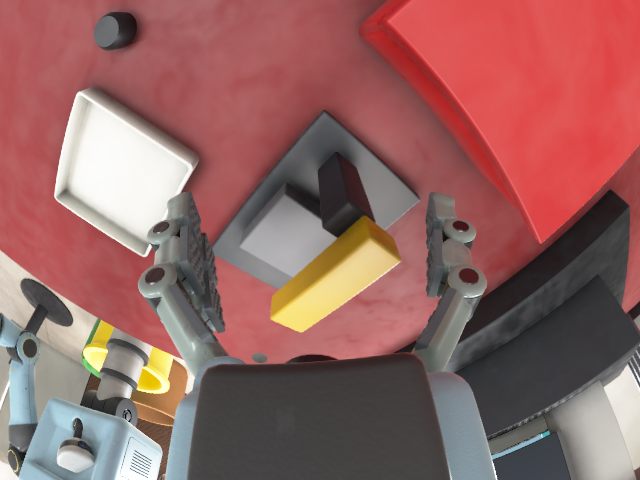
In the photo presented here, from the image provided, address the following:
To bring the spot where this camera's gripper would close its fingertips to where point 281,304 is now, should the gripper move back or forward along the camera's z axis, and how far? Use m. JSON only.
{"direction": "forward", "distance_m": 0.039}

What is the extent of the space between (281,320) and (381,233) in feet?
0.289

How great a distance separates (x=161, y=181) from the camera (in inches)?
9.20

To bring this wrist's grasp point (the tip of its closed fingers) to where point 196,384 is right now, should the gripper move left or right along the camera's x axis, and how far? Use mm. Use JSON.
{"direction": "left", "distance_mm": 25}

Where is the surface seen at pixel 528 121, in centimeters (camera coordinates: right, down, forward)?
(10.4, -5.9, 10.9)

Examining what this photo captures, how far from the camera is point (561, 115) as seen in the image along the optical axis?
0.342 ft

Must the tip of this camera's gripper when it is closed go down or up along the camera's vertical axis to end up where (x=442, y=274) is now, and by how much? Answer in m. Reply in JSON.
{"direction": "down", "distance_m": 0.025}

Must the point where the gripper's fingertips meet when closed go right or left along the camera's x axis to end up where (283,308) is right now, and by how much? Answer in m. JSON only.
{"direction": "left", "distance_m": 0.021}

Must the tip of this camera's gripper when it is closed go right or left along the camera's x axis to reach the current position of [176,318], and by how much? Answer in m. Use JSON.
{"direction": "left", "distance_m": 0.038}

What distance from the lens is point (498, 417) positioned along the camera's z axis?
0.323 meters

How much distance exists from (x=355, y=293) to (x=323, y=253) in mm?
31

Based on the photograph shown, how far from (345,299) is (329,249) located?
33 mm

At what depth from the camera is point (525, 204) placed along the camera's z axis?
140mm

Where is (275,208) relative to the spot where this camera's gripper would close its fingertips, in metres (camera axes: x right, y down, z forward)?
(-0.033, -0.013, 0.081)

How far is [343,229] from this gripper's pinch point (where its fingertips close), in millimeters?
30

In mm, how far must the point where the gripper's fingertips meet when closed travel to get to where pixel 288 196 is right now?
81

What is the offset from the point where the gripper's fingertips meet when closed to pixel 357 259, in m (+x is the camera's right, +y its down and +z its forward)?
(0.023, 0.023, 0.010)

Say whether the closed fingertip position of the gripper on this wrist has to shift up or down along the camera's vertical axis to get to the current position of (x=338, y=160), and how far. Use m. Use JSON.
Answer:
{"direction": "up", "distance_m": 0.046}

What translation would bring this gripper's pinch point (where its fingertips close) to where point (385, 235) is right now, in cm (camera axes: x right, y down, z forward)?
(4.1, 1.0, 1.9)

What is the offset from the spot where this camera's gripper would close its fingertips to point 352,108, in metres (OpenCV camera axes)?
(0.028, -0.090, 0.063)
